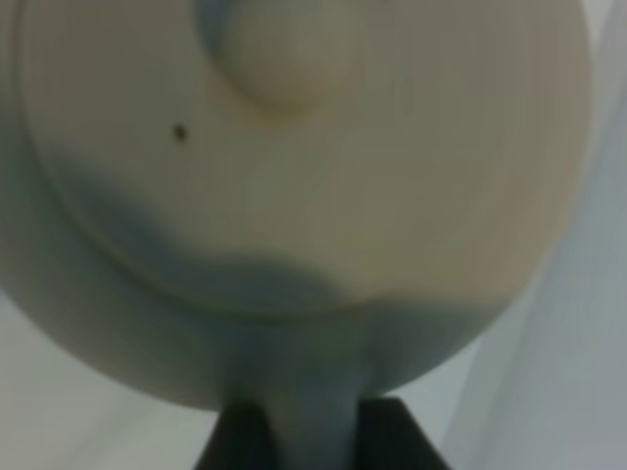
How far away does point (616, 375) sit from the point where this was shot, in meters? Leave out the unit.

0.475

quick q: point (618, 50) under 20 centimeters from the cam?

no

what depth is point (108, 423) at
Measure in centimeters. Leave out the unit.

25.9

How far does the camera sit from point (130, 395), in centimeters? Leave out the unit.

26.1

